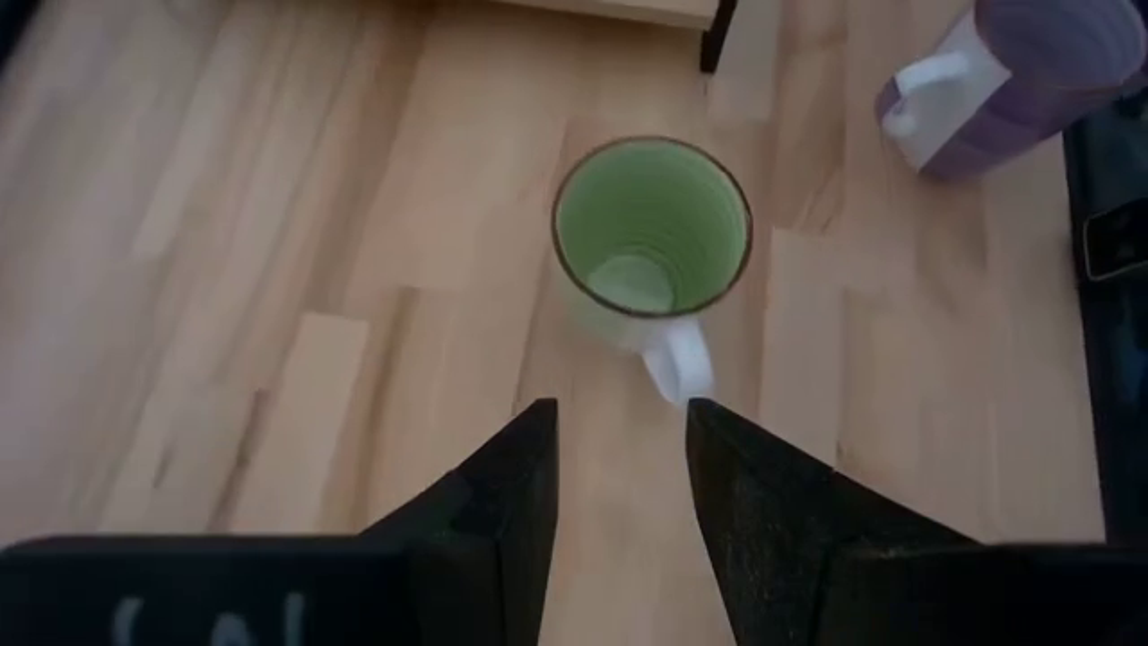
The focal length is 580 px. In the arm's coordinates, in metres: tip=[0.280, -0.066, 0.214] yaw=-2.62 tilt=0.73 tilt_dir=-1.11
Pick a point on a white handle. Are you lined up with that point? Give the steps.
White handle: at (942, 69)
Going straight down, the gripper lands at: (579, 518)
Offset right in the picture ~ 0.191 m
Offset up in the picture ~ 0.219 m
Picture right, in the arm's axes = (cos(yaw), sin(yaw)) = (cos(-2.62), sin(-2.62)) = (-0.867, -0.498)
Picture up, in the arm's axes = (-sin(yaw), cos(yaw)) = (0.498, -0.867)
Move = offset right * picture right + offset up * picture up = 0.191 * (-0.867, -0.498) + 0.219 * (0.498, -0.867) = (-0.057, -0.285) m
New position = tip + move = (0.280, -0.066) + (-0.057, -0.285) = (0.223, -0.351) m
Length of the move = sqrt((-0.057)**2 + (-0.285)**2) = 0.291 m
Lined up (within 0.02 m)? 0.291 >= 0.02, so no
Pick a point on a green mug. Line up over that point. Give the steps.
Green mug: at (652, 223)
Going straight down, the gripper lands at: (579, 518)
Offset right in the picture ~ 0.036 m
Offset up in the picture ~ 0.142 m
Picture right, in the arm's axes = (cos(yaw), sin(yaw)) = (cos(-2.62), sin(-2.62)) = (-0.867, -0.498)
Picture up, in the arm's axes = (-sin(yaw), cos(yaw)) = (0.498, -0.867)
Move = offset right * picture right + offset up * picture up = 0.036 * (-0.867, -0.498) + 0.142 * (0.498, -0.867) = (0.040, -0.141) m
New position = tip + move = (0.280, -0.066) + (0.040, -0.141) = (0.320, -0.207) m
Length of the move = sqrt(0.040**2 + (-0.141)**2) = 0.147 m
Lined up already (within 0.02 m)? 0.147 >= 0.02, so no
